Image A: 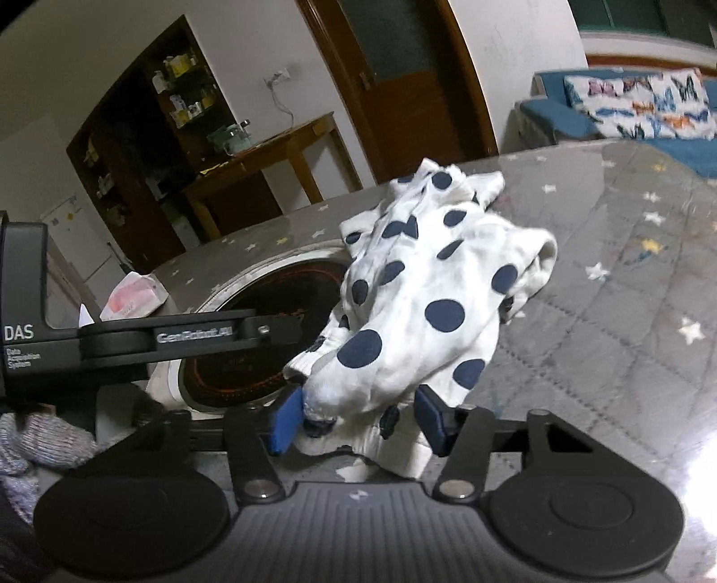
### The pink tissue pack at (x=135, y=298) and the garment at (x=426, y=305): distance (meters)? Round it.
0.52 m

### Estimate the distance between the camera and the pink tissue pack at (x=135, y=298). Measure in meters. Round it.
0.48 m

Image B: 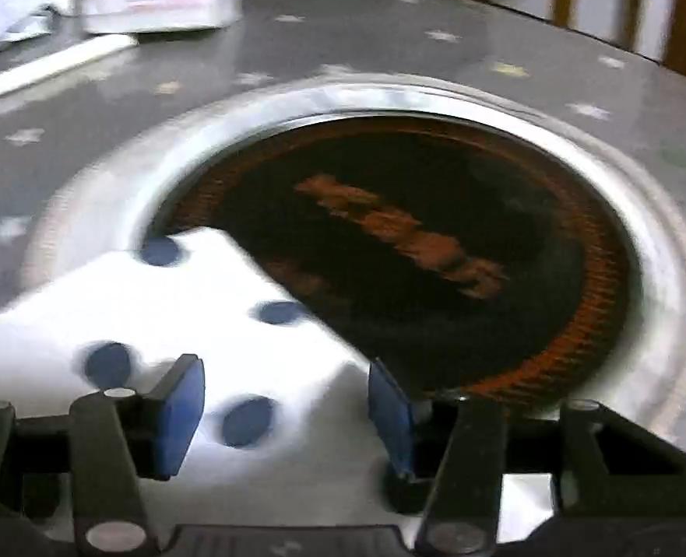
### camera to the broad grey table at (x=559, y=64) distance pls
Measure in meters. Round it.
0.41 m

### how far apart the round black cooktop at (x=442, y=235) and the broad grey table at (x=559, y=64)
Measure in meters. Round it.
0.25 m

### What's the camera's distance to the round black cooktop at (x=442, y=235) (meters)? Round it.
0.26 m

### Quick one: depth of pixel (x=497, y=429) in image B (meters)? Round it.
0.09 m

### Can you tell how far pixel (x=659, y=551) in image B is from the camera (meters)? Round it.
0.05 m

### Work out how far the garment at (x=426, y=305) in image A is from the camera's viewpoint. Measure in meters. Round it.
0.17 m

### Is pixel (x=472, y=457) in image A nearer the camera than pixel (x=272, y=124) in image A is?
yes

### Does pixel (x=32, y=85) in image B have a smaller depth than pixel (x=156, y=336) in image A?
no

